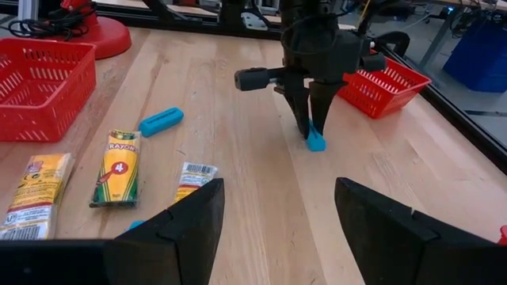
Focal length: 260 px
**Question:** How far off is the yellow crayon packet near x=30, y=218 from the hand's fingertips? Use a full sentence.
**Answer:** Measured at the fingertips, my distance to the yellow crayon packet near x=30, y=218 is 212 millimeters.

**Question:** What advance is still needed to bring the fingertips level with the light-blue eraser near x=155, y=123? Use a full sentence.
**Answer:** Measured along the approach axis, the fingertips are short of the light-blue eraser near x=155, y=123 by 208 millimeters.

**Question:** does the tool need to go right to center on the light-blue eraser near x=155, y=123
(yes/no)
**Answer:** no

